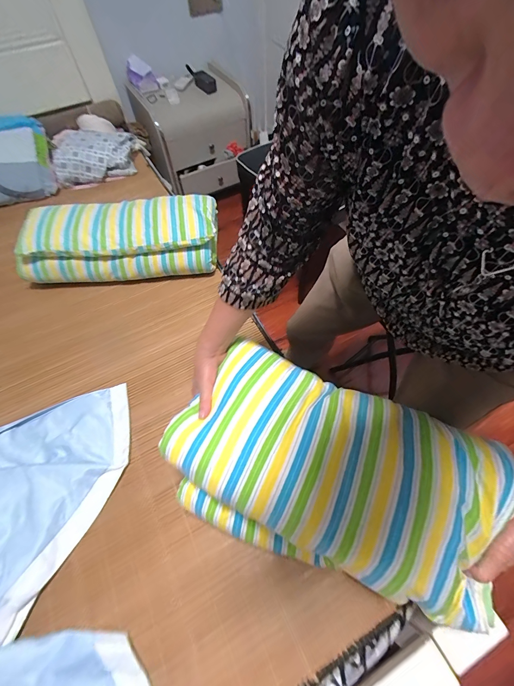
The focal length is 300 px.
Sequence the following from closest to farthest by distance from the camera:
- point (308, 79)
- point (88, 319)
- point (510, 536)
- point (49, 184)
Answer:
point (308, 79) → point (510, 536) → point (88, 319) → point (49, 184)

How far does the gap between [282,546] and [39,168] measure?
1.34 metres

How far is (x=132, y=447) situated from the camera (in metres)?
0.63

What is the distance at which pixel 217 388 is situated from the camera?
19.23 inches

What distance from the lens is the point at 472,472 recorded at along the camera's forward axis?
0.40 m

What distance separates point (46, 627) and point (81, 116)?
1491 millimetres

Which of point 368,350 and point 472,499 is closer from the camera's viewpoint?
point 472,499

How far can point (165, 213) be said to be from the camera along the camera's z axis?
0.81 metres

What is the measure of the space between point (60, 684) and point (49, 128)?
156.4cm

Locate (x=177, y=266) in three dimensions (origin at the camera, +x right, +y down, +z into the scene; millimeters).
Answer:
(-221, -214, 844)

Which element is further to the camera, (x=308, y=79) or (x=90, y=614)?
(x=90, y=614)

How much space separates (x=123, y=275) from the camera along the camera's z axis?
0.85m

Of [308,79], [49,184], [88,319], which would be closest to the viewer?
[308,79]

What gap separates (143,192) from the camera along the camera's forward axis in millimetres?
1217

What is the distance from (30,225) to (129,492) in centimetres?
71.3

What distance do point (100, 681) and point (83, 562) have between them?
0.516 ft

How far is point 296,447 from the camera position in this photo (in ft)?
1.39

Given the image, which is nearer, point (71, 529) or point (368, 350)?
point (71, 529)

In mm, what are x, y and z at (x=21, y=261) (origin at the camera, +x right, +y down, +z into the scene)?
(-619, -214, 798)

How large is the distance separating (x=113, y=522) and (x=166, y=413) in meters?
0.22

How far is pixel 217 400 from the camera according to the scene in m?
0.48

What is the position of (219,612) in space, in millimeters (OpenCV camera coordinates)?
(-59, 429, 483)

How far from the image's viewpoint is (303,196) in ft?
1.04
